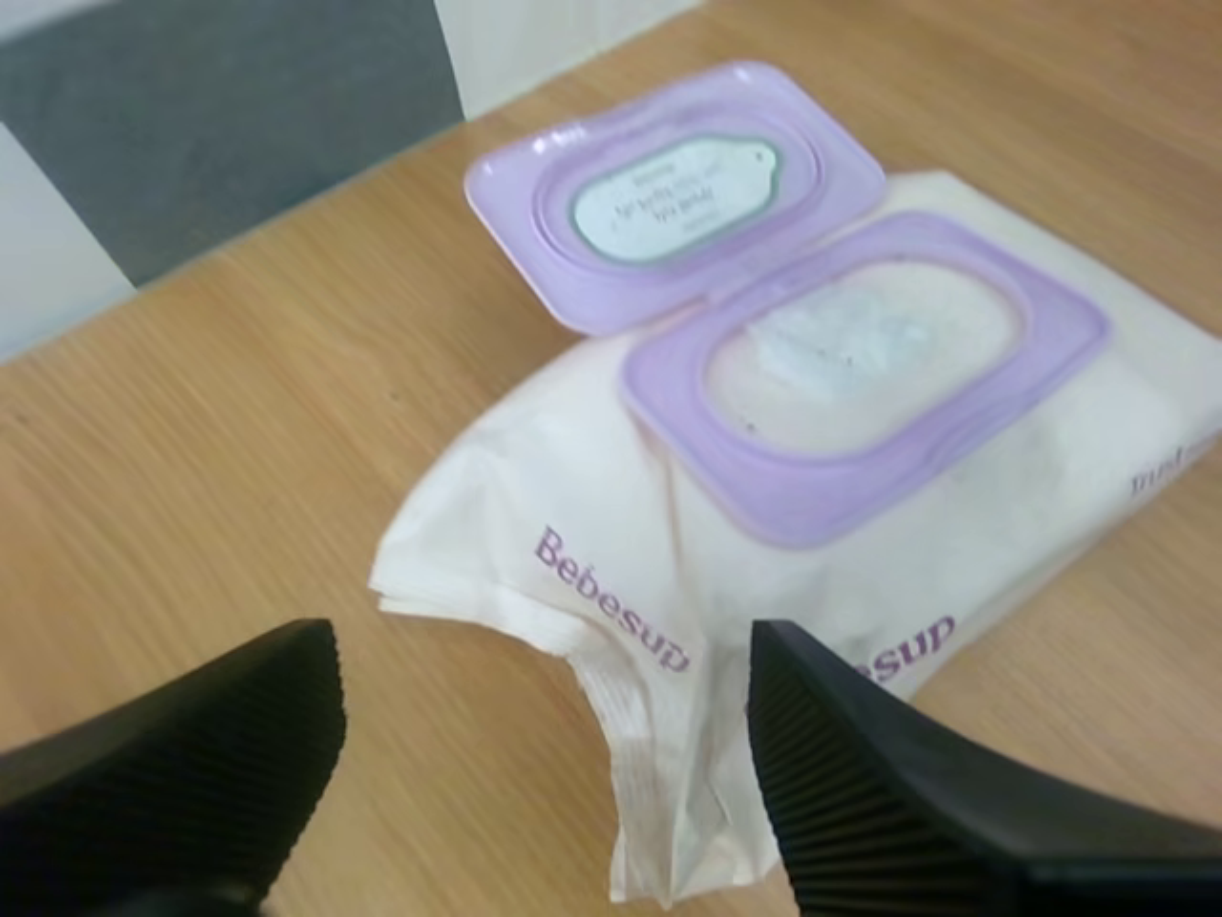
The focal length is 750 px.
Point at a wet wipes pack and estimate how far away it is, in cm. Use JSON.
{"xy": [854, 405], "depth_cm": 16.0}
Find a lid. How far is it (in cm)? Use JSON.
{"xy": [625, 211], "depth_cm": 19.9}
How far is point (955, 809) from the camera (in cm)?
6.2
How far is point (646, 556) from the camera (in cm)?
15.4
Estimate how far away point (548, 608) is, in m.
0.17
